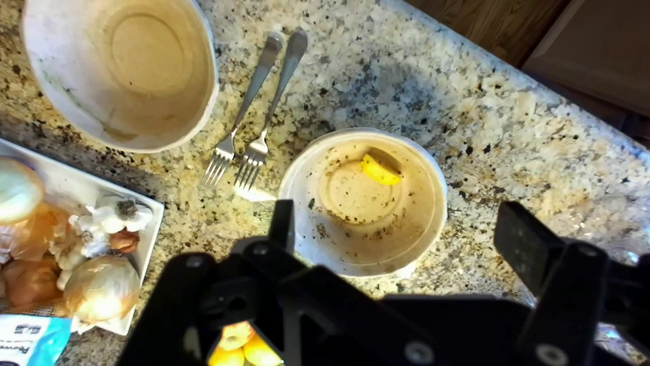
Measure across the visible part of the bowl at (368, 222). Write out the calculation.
Actual span ~ 17.8 cm
Edge pixels: (344, 130), (387, 273)
Span in the image = sqrt((387 - 344)**2 + (273 - 130)**2) = 149 px
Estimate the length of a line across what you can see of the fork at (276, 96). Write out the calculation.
Actual span ~ 21.2 cm
Edge pixels: (242, 188), (302, 30)
Span in the image = sqrt((302 - 242)**2 + (188 - 30)**2) = 169 px
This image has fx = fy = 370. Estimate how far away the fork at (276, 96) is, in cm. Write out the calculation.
Depth = focal length * actual span / span in the image = 370 * 21.2 / 169 = 46.4 cm
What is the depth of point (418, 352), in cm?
6.8
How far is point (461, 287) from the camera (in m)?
0.56
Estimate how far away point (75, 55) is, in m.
0.42
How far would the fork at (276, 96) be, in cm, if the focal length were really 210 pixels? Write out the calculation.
Depth = focal length * actual span / span in the image = 210 * 21.2 / 169 = 26.3 cm
